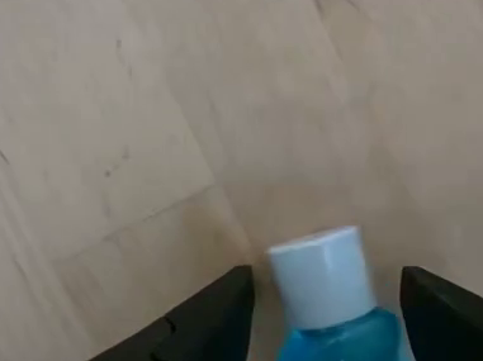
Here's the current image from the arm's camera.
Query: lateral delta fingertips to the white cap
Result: left 0.003 m
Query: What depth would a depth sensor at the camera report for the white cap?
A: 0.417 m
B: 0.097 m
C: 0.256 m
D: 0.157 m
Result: B
